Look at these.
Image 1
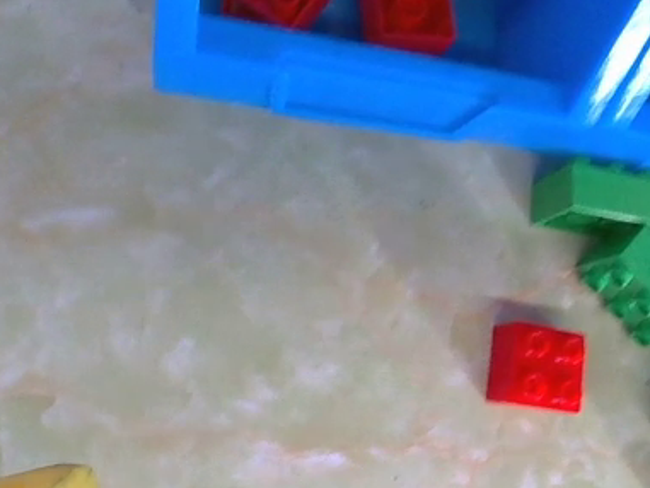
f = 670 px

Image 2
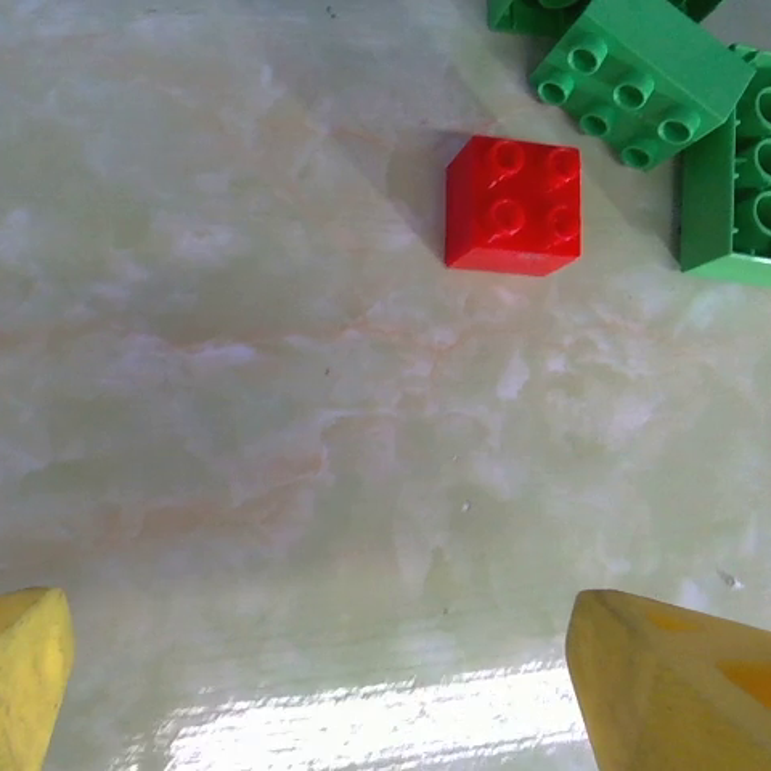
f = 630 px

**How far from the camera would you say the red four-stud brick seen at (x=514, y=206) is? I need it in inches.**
6.4 inches.

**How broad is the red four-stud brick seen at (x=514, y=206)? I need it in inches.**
1.4 inches.

